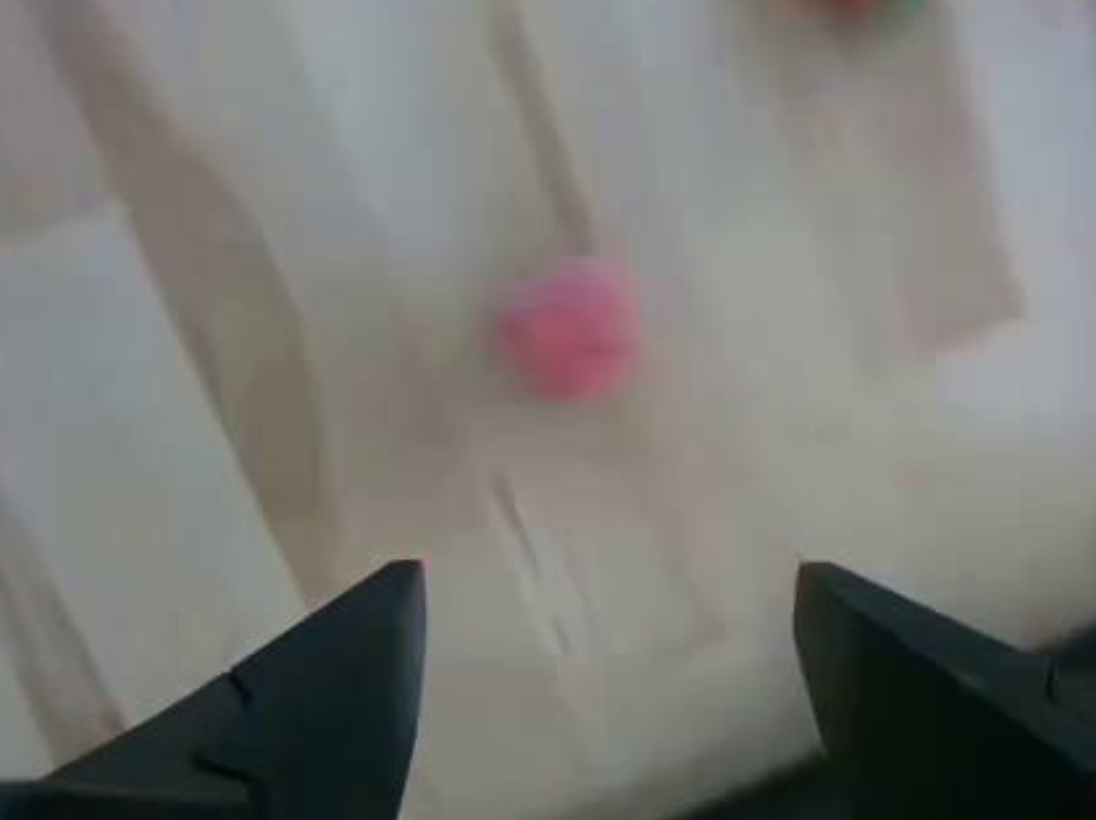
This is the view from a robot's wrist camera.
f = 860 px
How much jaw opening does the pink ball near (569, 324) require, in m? 0.031 m.
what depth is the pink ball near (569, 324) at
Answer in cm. 18.0 cm.
